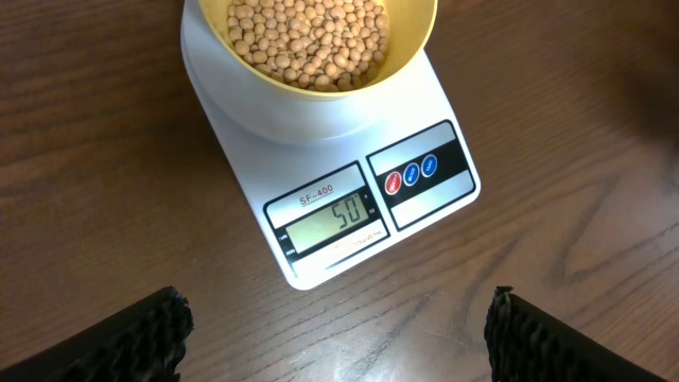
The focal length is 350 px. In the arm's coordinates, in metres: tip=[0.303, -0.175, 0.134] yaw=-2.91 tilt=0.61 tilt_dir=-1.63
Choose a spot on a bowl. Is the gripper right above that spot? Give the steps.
Bowl: pixel (417, 31)
Where the gripper would land: (301, 269)
Error right in the picture ~ 0.055 m
Error up in the picture ~ 0.132 m
Picture right, in the arm's axes = (cos(yaw), sin(yaw)) = (cos(-2.91), sin(-2.91)) = (-0.973, -0.230)
Picture up, in the arm's axes = (-sin(yaw), cos(yaw)) = (0.230, -0.973)
Move = error right * picture right + error up * picture up = 0.055 * (-0.973, -0.230) + 0.132 * (0.230, -0.973) = (-0.023, -0.141) m
Goal = tip + move = (0.303, -0.175) + (-0.023, -0.141) = (0.280, -0.316) m
Distance to move = sqrt((-0.023)**2 + (-0.141)**2) = 0.143 m
Lined up (within 0.02 m)? 0.143 >= 0.02, so no
